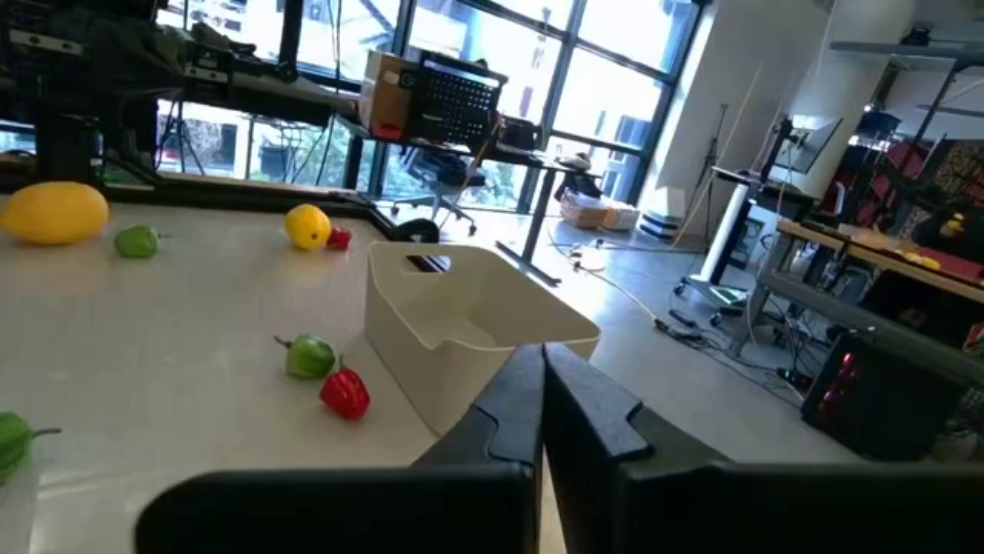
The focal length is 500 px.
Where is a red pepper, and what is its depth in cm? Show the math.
Position in the image: (343, 391)
Endpoints: (329, 376), (364, 411)
Size in the image = √((364 − 329)² + (411 − 376)²) = 49 px
Real size ≈ 3.5 cm
Distance = focal length × real size / size in the image = 500 × 3.5 / 49 = 35.7 cm
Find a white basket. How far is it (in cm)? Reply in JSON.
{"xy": [452, 317], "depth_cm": 52.9}
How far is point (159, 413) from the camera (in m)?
0.31
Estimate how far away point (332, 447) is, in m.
0.32
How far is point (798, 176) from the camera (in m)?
3.50
